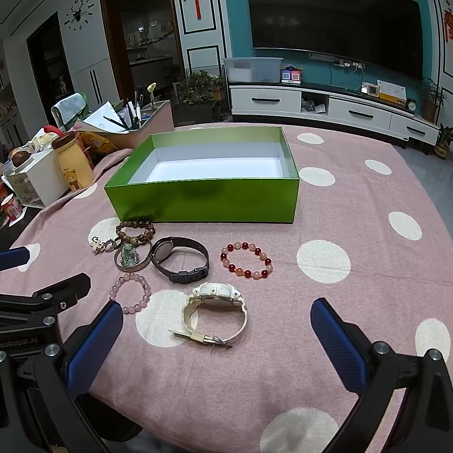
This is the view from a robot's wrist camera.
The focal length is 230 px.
<question>Could you tell me the width of the cream watch at [209, 294]? Use mm.</question>
<answer>Roughly 63 millimetres</answer>
<question>Please determine how far apart the cream watch at [209, 294] and the black watch at [161, 251] are. Use mm.</question>
<answer>Roughly 100 millimetres</answer>
<question>Please report the distance between the lens and the pink dotted cloth at [270, 398]. Use mm.</question>
<answer>Roughly 159 millimetres</answer>
